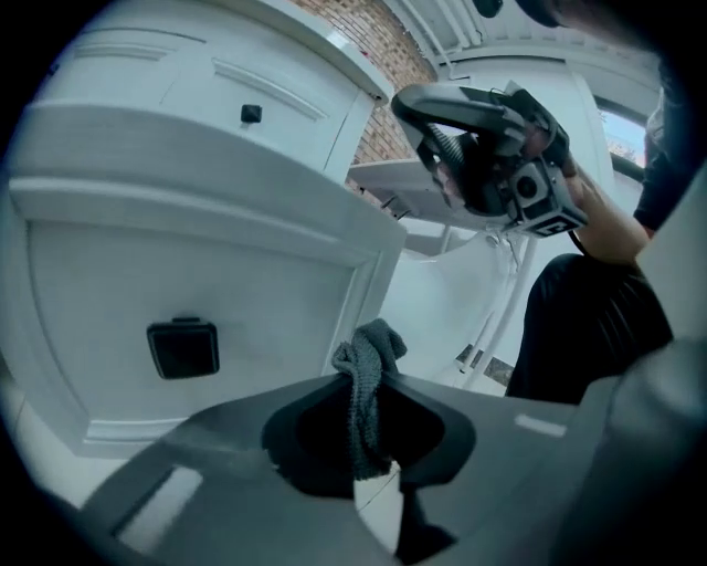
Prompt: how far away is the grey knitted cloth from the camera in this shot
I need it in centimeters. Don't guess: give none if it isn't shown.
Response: 9.4 cm

